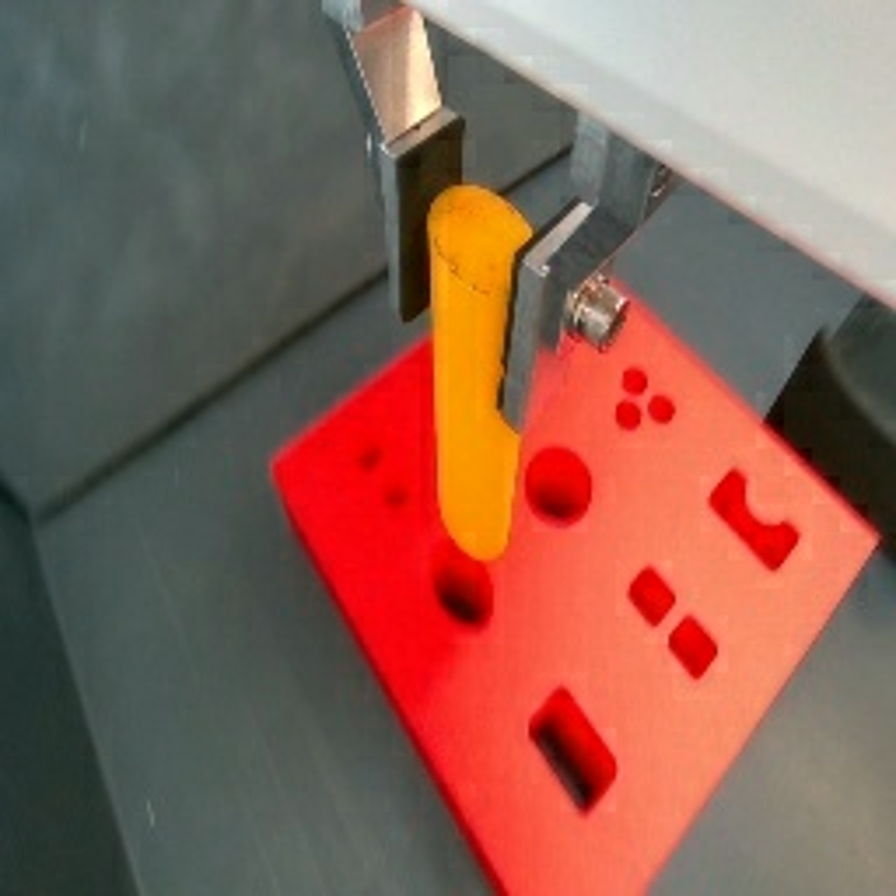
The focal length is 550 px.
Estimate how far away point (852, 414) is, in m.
0.311
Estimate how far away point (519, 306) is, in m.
0.118
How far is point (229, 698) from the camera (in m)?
0.299
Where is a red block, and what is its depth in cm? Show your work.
Position in the image: (579, 694)
Endpoints: (406, 727), (733, 400)
Size in pixels = sqrt((733 - 406)^2 + (727 - 400)^2) = 462 px
Physical size: about 22.9 cm
Depth = focal length * physical size / size in pixels = 550 * 22.9 / 462 = 27.3 cm
